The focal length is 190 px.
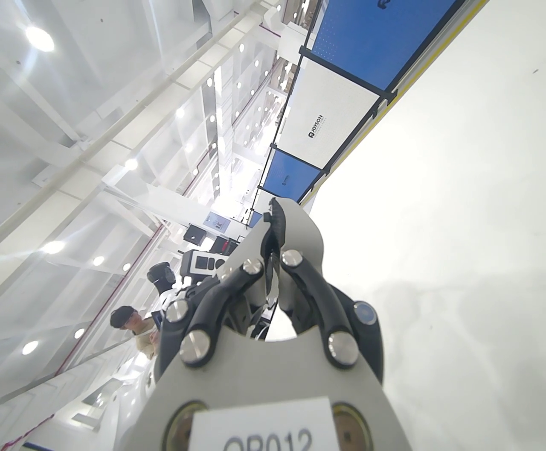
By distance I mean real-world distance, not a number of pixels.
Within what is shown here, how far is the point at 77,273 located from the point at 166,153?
2.963 metres

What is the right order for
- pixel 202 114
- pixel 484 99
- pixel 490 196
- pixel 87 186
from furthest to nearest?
pixel 202 114, pixel 87 186, pixel 484 99, pixel 490 196

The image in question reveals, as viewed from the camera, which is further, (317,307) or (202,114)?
(202,114)

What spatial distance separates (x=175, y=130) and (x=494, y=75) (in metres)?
5.181

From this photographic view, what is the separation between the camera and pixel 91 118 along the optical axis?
10.200 feet

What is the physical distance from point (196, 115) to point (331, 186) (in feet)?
16.699

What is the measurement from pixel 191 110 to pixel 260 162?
2290mm

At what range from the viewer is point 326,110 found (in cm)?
209.5

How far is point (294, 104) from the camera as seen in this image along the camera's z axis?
2.118 metres

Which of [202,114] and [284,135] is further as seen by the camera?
[202,114]

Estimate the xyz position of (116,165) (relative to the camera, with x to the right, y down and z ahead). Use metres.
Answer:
(-2.711, -0.762, 3.109)

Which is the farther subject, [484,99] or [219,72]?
[219,72]

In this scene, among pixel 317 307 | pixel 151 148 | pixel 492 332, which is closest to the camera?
pixel 317 307

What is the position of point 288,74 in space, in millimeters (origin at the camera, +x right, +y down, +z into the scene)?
(199, -4393, 6021)

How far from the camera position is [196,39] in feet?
13.667

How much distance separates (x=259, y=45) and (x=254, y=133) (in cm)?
234.6

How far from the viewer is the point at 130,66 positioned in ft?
10.815

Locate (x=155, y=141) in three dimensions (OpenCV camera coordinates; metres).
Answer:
(-2.659, -1.497, 3.986)

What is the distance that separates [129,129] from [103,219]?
6.111 feet

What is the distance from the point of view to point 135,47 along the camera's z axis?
10.683 ft

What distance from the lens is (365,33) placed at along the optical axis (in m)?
1.589

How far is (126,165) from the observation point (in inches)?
130.49

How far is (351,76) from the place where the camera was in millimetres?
1822
